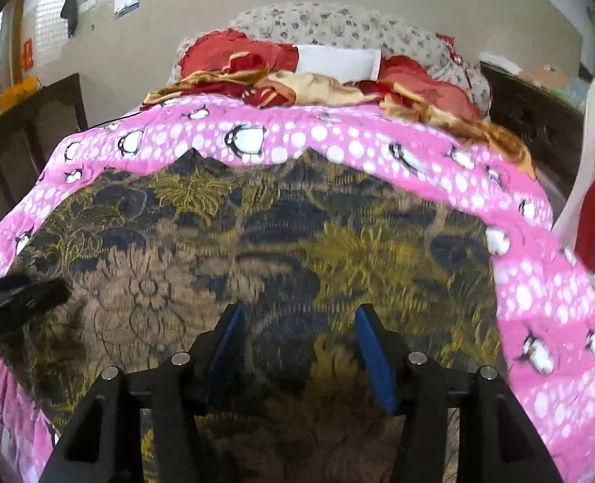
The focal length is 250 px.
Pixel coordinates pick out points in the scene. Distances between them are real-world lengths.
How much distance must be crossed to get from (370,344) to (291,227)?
125mm

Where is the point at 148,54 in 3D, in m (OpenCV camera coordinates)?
(-0.810, -1.017, 0.912)

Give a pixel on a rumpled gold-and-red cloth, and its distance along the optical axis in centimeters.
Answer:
[308,83], 36.5 centimeters

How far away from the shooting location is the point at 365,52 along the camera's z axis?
676mm

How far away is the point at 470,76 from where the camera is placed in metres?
0.696

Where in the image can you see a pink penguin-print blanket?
[547,297]

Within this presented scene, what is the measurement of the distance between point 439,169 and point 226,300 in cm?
27.9

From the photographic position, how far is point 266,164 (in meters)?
0.253

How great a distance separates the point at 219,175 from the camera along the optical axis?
245 mm

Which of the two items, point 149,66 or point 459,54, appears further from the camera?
point 149,66

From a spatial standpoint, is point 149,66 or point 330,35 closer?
point 330,35

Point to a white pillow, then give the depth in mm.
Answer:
[337,61], 663 mm

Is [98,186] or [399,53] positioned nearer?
[98,186]

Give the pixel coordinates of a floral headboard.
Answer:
(341,22)

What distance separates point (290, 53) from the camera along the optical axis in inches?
25.00

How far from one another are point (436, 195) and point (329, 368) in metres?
0.197

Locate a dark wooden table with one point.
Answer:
(32, 133)

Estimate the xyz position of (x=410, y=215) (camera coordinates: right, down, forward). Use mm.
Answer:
(98, -22, 205)

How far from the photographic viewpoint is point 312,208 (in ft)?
0.701

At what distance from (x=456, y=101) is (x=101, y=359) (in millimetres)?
1022

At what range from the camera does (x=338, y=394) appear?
0.113 metres

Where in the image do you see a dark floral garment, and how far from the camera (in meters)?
(284, 248), 0.188 meters

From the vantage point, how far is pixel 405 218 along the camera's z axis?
204 millimetres
